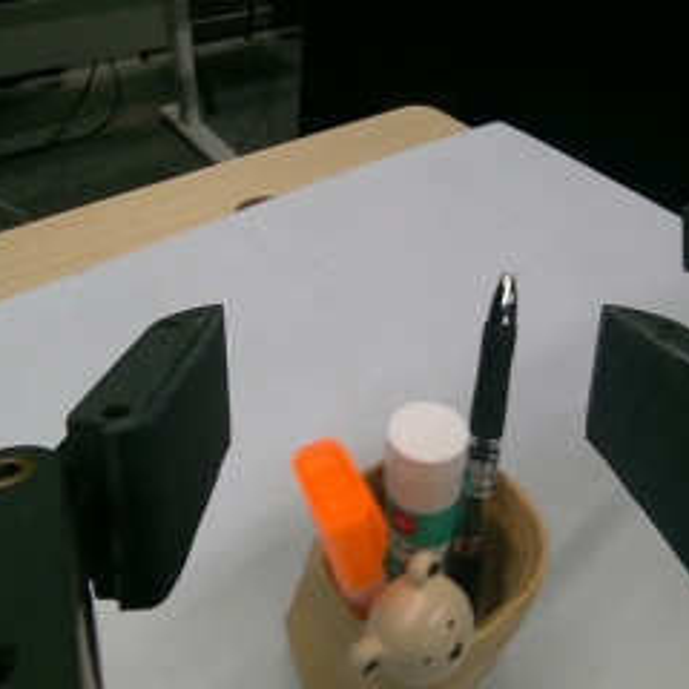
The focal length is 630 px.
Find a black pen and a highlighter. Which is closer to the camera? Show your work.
Black pen: at (466, 564), depth ≈ 21.7 cm
Highlighter: at (345, 512), depth ≈ 14.5 cm
Compare the depths: 14.5 < 21.7
Closer to the camera: highlighter
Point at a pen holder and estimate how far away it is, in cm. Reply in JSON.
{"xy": [322, 621], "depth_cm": 19.2}
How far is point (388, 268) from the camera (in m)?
0.413
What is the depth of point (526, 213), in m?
0.473
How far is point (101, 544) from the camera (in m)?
0.074
